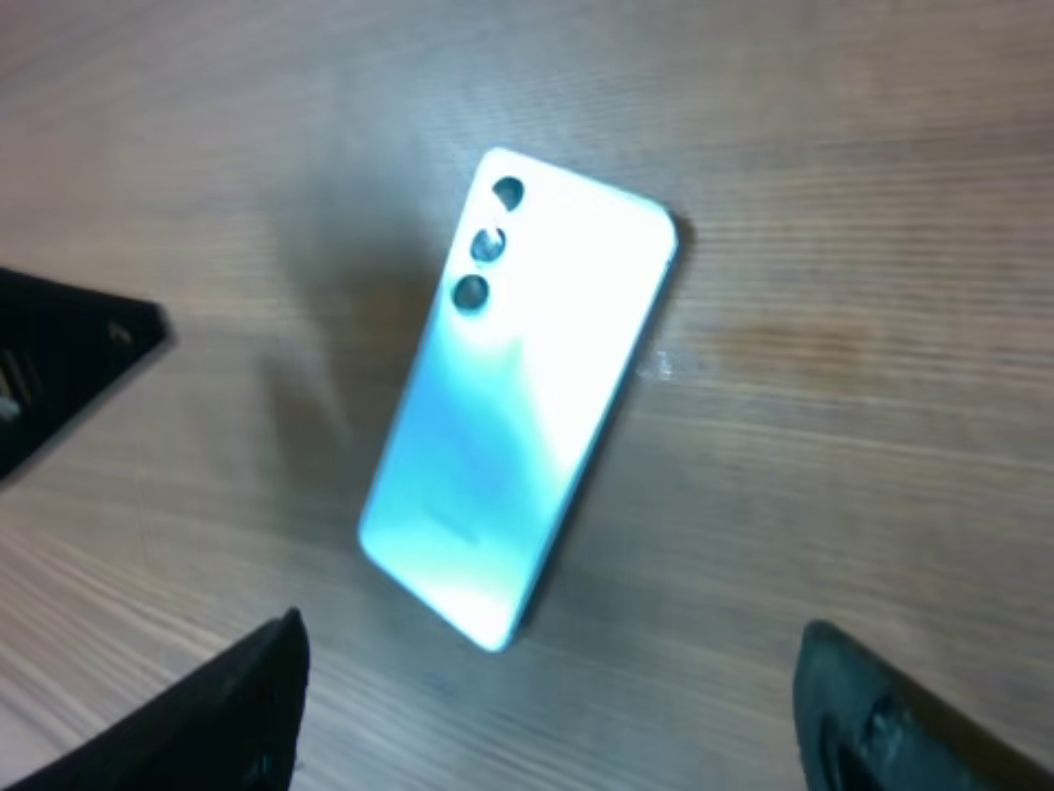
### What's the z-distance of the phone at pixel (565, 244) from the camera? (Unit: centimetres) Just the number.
21.3

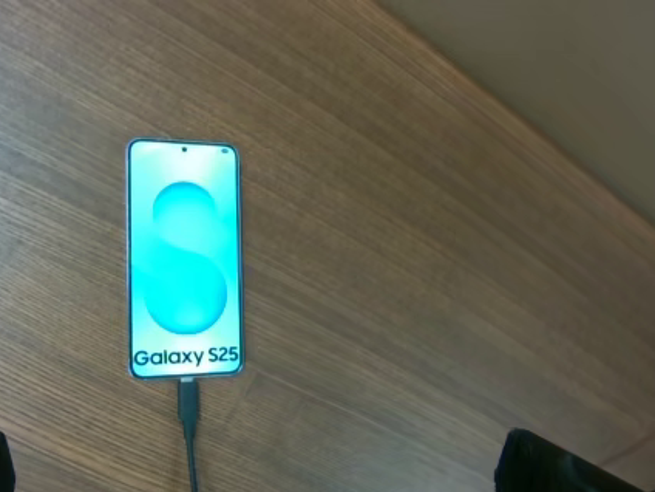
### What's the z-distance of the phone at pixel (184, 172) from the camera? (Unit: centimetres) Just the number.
32.1

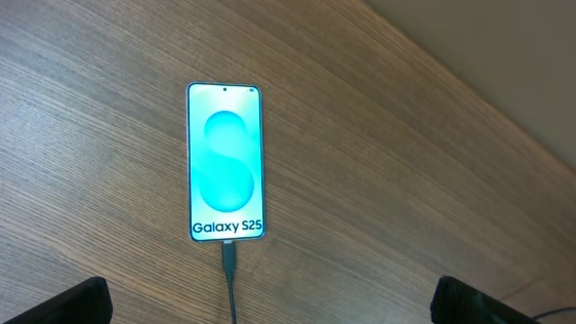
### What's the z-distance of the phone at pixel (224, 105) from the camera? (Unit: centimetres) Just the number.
32.0

